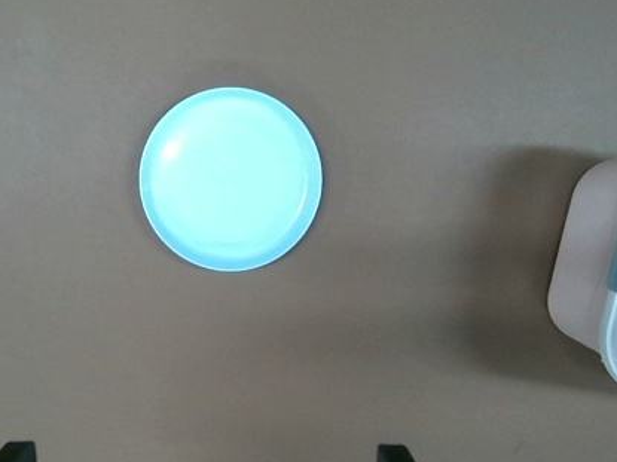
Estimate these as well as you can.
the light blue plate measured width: 7.3 inches
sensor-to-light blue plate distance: 23.5 inches
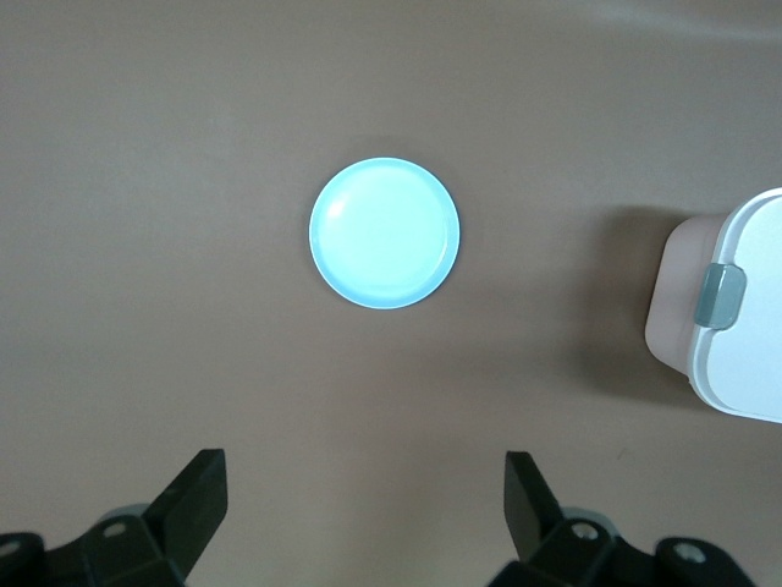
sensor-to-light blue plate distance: 23.5 inches
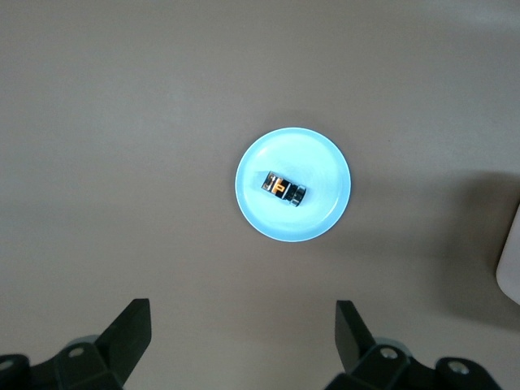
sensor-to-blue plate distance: 20.3 inches
